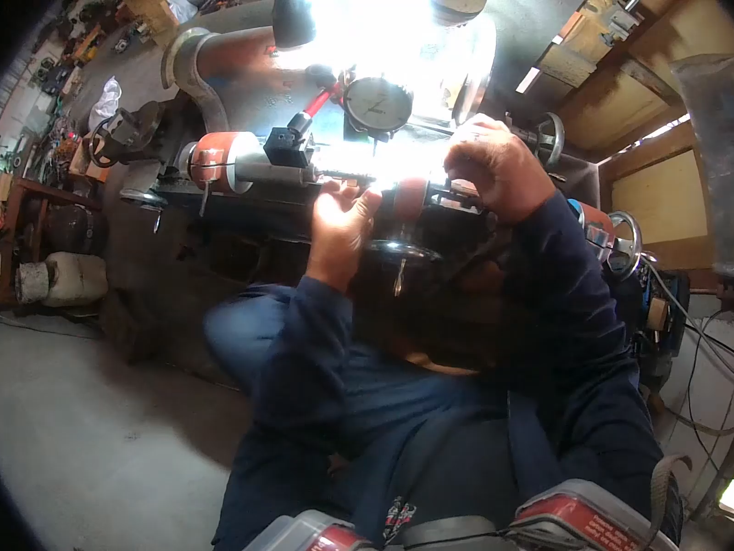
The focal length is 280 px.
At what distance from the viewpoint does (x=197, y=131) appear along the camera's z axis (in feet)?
1.57

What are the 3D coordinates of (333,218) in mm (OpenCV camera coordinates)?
(-37, -63, 310)

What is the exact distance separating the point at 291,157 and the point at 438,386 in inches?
14.73

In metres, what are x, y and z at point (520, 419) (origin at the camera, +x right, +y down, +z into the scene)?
(0.165, 0.158, 0.246)

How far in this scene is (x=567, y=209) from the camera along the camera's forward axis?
0.23 meters

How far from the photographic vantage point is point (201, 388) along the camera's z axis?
35.28 inches

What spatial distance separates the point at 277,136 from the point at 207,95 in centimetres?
28.4

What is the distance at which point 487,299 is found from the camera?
68.4 centimetres

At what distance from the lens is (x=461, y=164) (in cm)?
25.2

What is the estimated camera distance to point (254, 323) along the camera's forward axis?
1.220 ft

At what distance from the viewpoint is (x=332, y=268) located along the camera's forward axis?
12.54 inches

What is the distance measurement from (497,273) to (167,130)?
0.89m

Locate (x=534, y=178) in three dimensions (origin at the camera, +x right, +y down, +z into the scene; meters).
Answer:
(0.153, -0.091, 0.216)

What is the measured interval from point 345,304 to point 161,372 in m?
1.09

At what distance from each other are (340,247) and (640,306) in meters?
0.75

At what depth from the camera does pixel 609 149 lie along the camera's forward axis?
0.85 metres

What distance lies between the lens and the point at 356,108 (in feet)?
0.69
